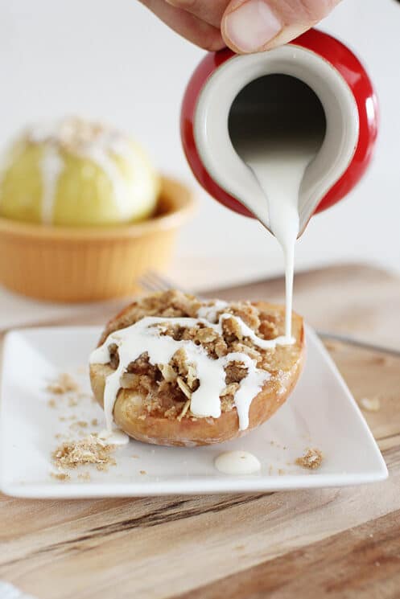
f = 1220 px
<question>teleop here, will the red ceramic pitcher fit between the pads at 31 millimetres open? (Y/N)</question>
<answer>N</answer>
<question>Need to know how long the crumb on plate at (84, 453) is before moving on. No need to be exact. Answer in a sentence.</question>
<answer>In real life, the crumb on plate at (84, 453) is about 22 millimetres long.</answer>
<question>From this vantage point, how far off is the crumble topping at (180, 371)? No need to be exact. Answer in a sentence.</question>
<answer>The distance between the camera and the crumble topping at (180, 371) comes out to 429 millimetres.</answer>
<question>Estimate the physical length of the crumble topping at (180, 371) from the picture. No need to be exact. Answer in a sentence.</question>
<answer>The object referred to as the crumble topping at (180, 371) is roughly 68 millimetres long.</answer>
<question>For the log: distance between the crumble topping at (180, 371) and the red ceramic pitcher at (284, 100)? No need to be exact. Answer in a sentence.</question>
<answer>The estimated distance from the red ceramic pitcher at (284, 100) to the crumble topping at (180, 371) is 112 millimetres.</answer>
